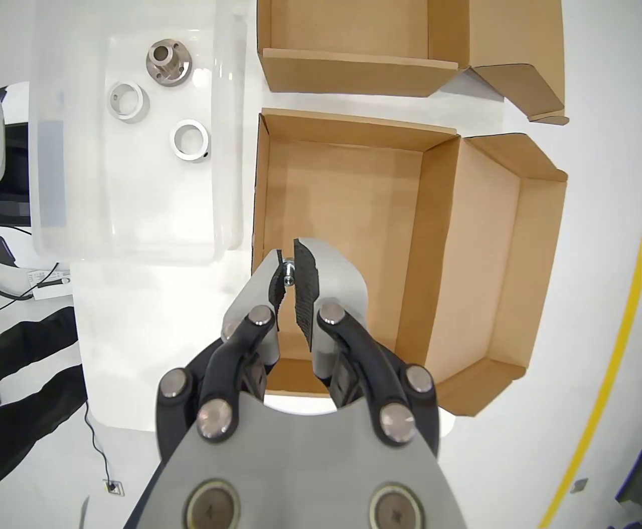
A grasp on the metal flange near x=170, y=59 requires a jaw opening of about 5 cm.
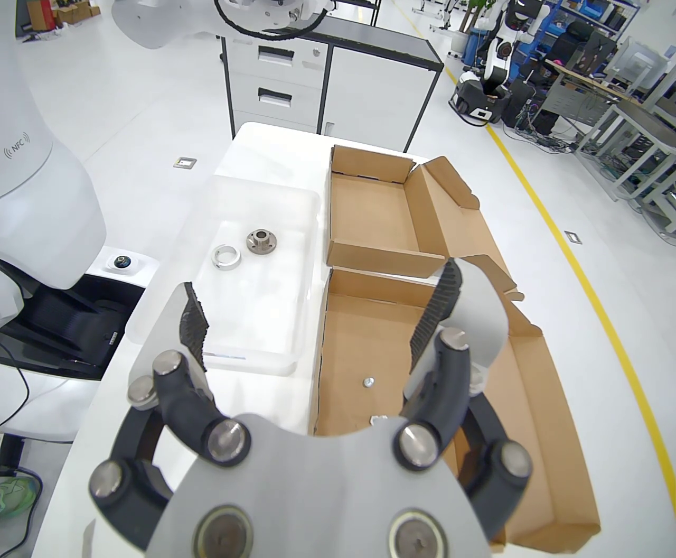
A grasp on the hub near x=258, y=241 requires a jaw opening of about 5 cm.
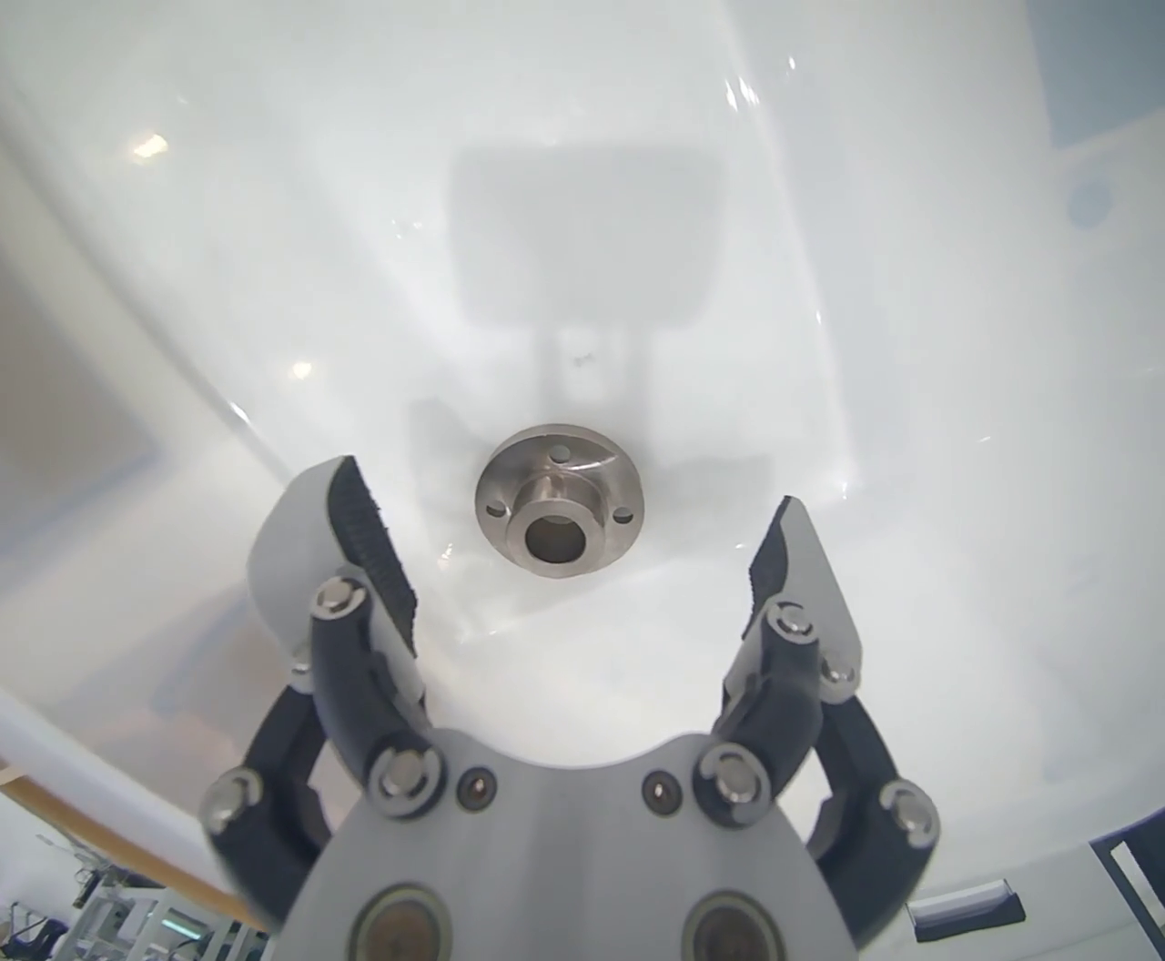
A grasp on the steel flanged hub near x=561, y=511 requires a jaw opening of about 5 cm.
